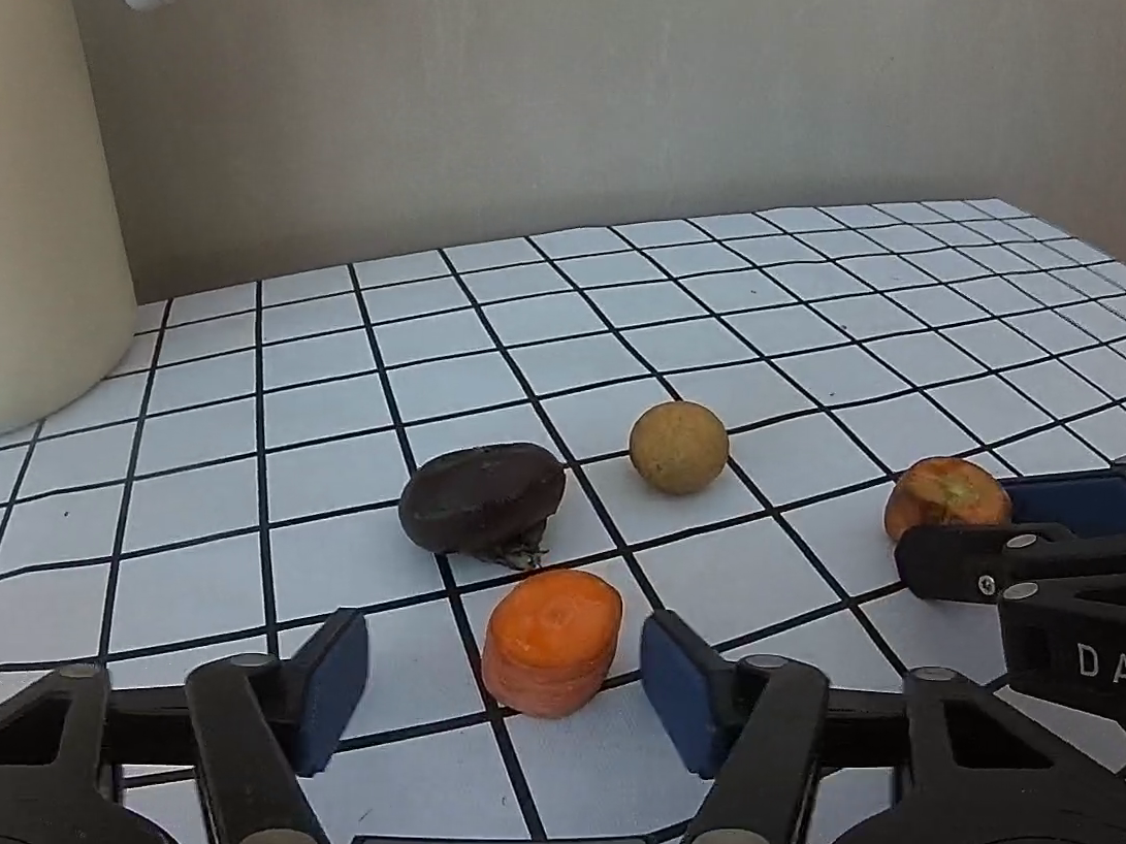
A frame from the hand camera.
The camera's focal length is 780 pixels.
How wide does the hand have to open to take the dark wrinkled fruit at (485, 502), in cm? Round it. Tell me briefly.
The breadth of the dark wrinkled fruit at (485, 502) is about 4 cm.
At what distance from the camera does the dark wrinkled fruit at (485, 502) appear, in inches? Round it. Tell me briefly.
The dark wrinkled fruit at (485, 502) lies at roughly 7 in from the camera.
